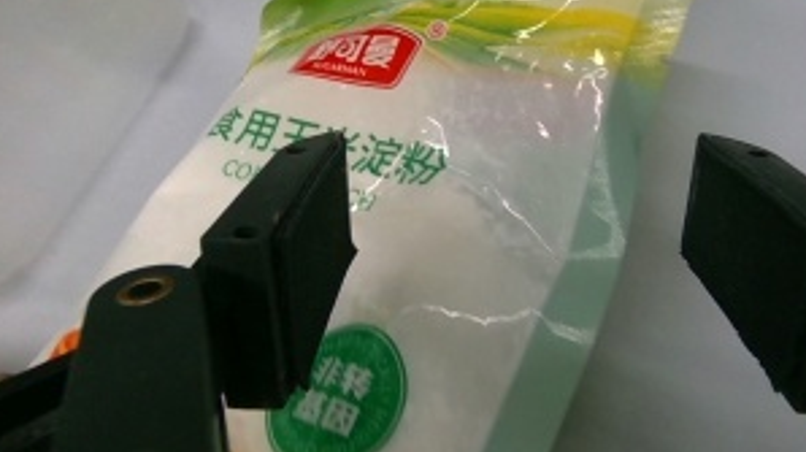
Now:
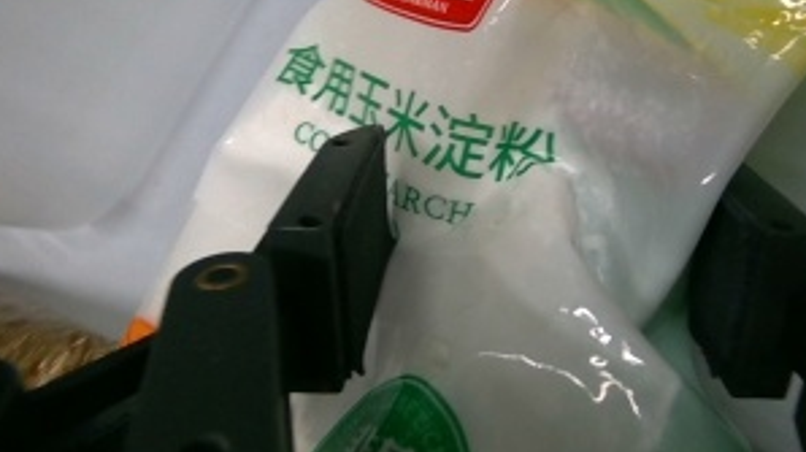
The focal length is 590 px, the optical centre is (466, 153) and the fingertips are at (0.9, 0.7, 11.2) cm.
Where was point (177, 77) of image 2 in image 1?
[81, 158]
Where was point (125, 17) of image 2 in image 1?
[41, 107]
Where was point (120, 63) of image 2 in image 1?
[32, 145]
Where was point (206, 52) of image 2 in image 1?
[109, 138]
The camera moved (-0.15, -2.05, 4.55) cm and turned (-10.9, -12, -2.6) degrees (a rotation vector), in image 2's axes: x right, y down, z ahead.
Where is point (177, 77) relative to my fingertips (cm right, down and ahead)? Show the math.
Match in image 1: (81, 158)
Lens distortion: small
With the camera's turn undone = (81, 158) rotated by (10.9, 12, 2.6) degrees = (236, 36)
Shift in x = 236 - 177 = 59 px
Pixels from centre = 236 - 466 = -230 px
Depth = (focal length * move right - pixels from centre * move ahead) / shift = (590 * (-0.15) - (-230) * 4.55) / 59 = (-88.5 - (-1046.5)) / 59 = 958 / 59 = 16.2 cm
Right of the camera = (x - centre x) * depth / focal length = (177 - 466) * 16.2 / 590 = -7.9 cm
Down from the camera = (y - centre y) * depth / focal length = (77 - 153) * 16.2 / 590 = -2.1 cm
Offset = (right, down, depth) - fingertips = (-7.9, -2.1, 16.2) - (0.9, 0.7, 11.2) = (-8.8, -2.8, 5.0) cm
Between the fingers? no
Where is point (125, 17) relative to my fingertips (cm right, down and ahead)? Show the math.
Match in image 1: (41, 107)
Lens distortion: small
With the camera's turn undone = (41, 107) rotated by (10.9, 12, 2.6) degrees = (200, -12)
Shift in x = 200 - 125 = 75 px
Pixels from centre = 200 - 466 = -266 px
Depth = (focal length * move right - pixels from centre * move ahead) / shift = (590 * (-0.15) - (-266) * 4.55) / 75 = (-88.5 - (-1210.3)) / 75 = 1121.8 / 75 = 15.0 cm
Right of the camera = (x - centre x) * depth / focal length = (125 - 466) * 15.0 / 590 = -8.7 cm
Down from the camera = (y - centre y) * depth / focal length = (17 - 153) * 15.0 / 590 = -3.5 cm
Offset = (right, down, depth) - fingertips = (-8.7, -3.5, 15.0) - (0.9, 0.7, 11.2) = (-9.6, -4.2, 3.8) cm
Between the fingers? no
